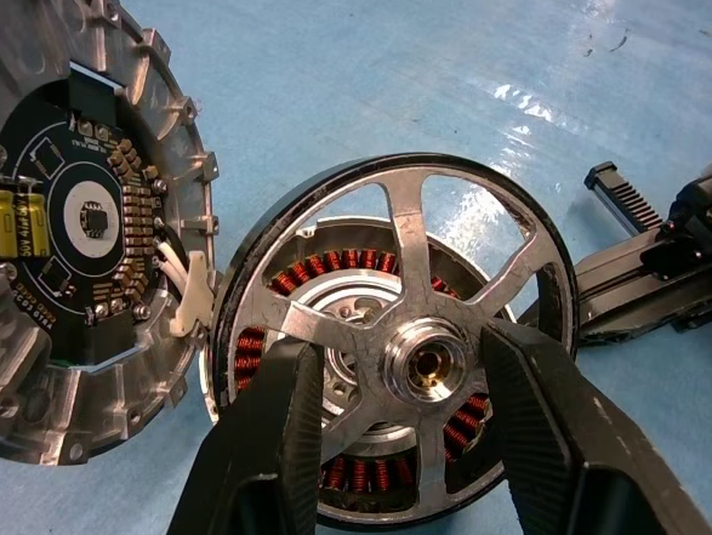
- what is distance of the surface at <123, 109> to the camera
No need to be exact. Spell it out.
- Eleven centimetres
- At what distance from the camera does the spoked rotor at <445, 277> appear? No need to be exact. Spell it out.
- Fourteen centimetres
- Need depth of the surface at <436, 158> from the camera. No need to be exact. Spell it out.
- Ten centimetres
- How far does the camera sit from the cast-metal lid at <81, 211>? No need to be exact. Spell it out.
- Ten centimetres
